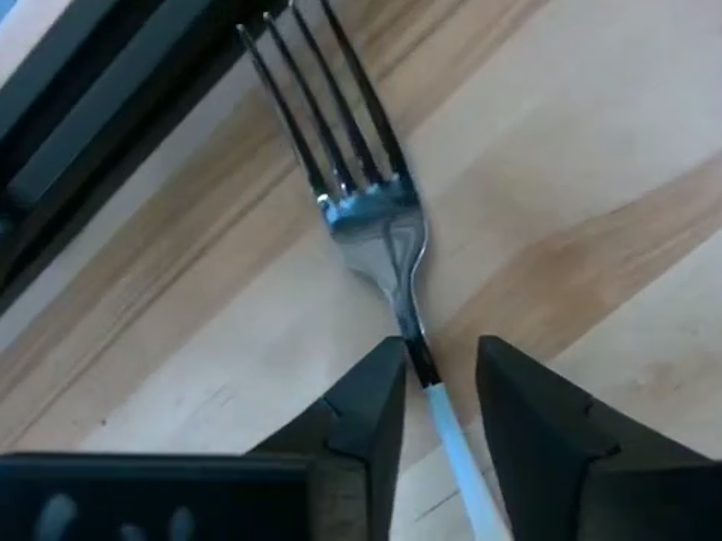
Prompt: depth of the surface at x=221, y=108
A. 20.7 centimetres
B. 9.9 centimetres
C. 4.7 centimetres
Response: B

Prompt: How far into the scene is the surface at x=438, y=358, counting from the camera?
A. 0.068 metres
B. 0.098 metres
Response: B

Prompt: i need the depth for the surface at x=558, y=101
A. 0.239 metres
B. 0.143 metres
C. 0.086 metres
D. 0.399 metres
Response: C

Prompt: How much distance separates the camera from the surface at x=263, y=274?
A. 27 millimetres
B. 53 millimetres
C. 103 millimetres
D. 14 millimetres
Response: C

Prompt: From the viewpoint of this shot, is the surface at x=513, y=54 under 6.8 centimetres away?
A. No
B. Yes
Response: A

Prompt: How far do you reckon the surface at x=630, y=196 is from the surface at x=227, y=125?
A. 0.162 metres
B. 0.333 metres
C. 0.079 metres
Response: C

